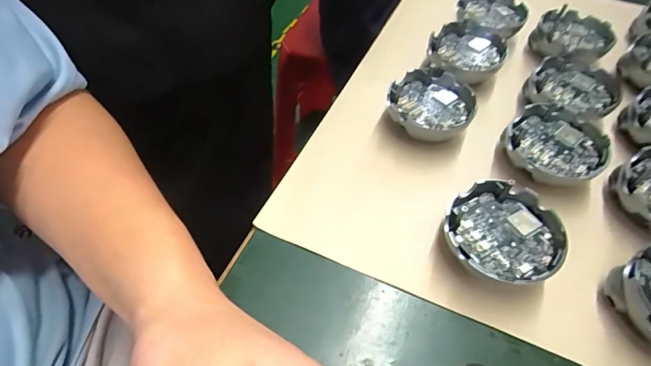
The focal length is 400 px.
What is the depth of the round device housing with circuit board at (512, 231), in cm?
25.9
